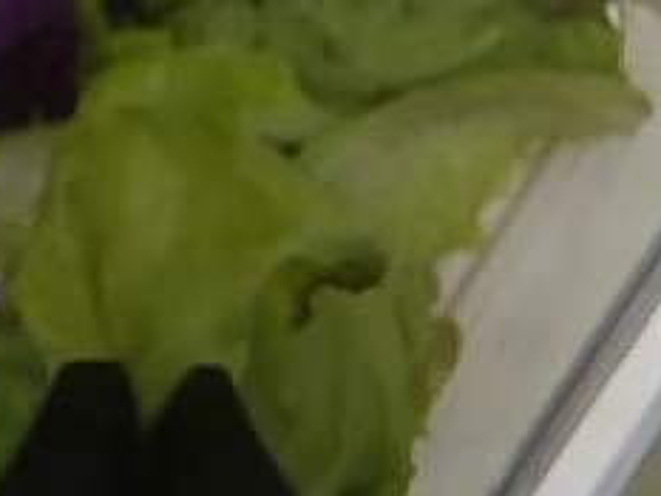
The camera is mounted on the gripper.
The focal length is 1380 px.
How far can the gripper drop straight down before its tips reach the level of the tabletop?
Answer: I'd estimate 4.0 in.
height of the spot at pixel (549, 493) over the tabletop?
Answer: Its height is 0.0 in.
